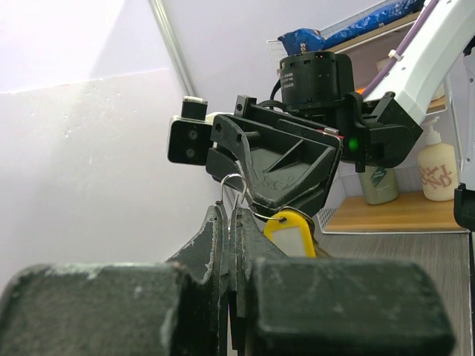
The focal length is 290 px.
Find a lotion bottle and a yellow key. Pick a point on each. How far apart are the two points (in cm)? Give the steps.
Lotion bottle: pixel (436, 159), depth ≈ 64.5 cm
Yellow key: pixel (289, 233), depth ≈ 13.4 cm
Offset in the image plane ≈ 42.4 cm
Depth offset = 64.5 − 13.4 = 51.1 cm
Distance = √(offset in the image plane² + depth offset²) = √(42.4² + 51.1²) = 66.4 cm
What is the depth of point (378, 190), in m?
0.742
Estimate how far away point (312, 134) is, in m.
0.203
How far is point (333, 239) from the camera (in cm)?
69.7
